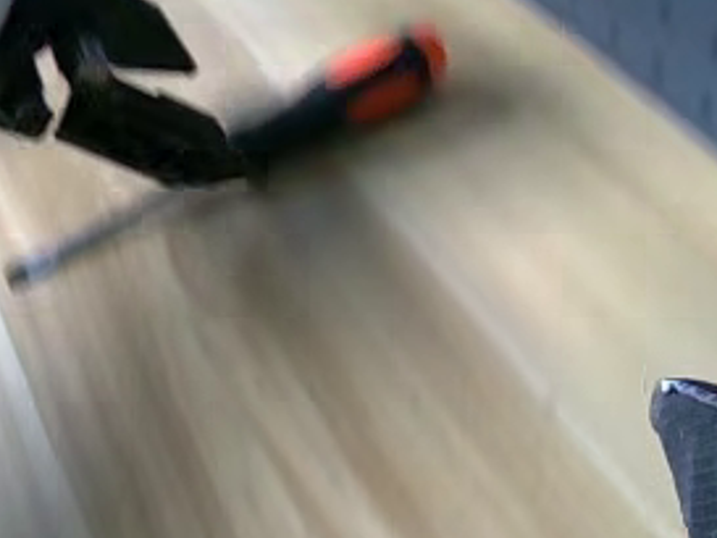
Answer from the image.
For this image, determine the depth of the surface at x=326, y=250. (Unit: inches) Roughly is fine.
14 inches
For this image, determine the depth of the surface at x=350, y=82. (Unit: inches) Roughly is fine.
15 inches
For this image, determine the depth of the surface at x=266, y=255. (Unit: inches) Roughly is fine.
14 inches
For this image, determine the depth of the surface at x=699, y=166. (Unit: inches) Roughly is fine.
14 inches
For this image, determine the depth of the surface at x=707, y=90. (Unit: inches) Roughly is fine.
15 inches
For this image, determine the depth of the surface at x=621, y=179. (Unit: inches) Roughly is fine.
14 inches
